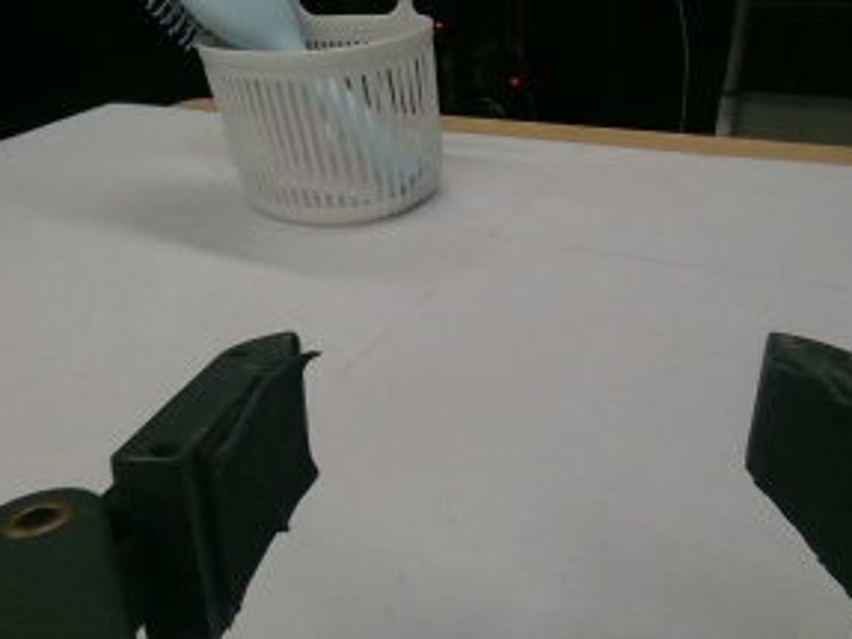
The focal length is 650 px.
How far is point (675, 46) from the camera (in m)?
1.494
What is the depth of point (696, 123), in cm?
156.1
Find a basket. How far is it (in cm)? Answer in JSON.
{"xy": [328, 108], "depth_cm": 31.7}
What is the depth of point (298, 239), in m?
0.353
